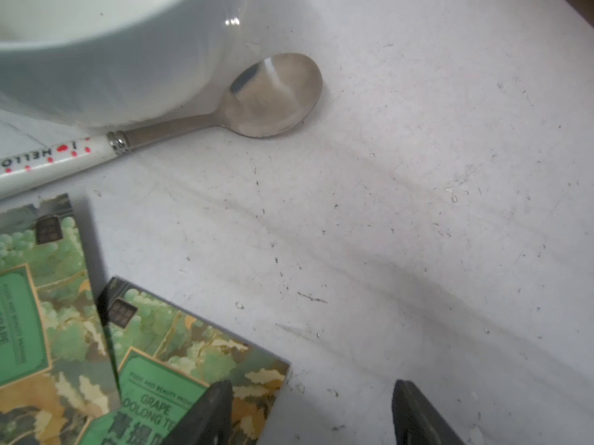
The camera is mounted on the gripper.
In image terms, to be aligned with the gripper, the Grape Oolong packet near (25,379) must travel to the right.
The photo shows the white bowl near (90,63), relative to the spoon near (273,95), on the left.
Gripper direction (vertical, image) to get away from the white bowl near (90,63): down.
Pushing the white bowl near (90,63) to the spoon near (273,95) moves it, in depth from the camera, farther
